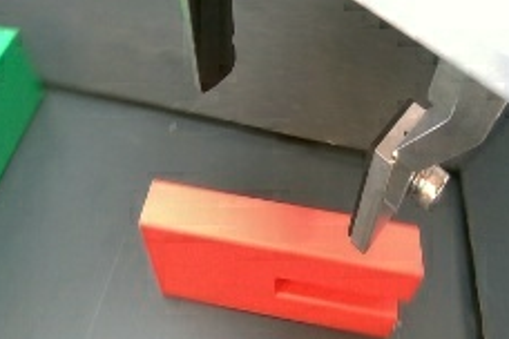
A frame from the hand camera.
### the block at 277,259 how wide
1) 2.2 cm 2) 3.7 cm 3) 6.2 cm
3

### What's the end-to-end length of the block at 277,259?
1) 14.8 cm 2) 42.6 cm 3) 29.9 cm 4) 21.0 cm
1

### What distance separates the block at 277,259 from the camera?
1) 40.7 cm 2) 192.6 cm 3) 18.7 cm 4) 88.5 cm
3

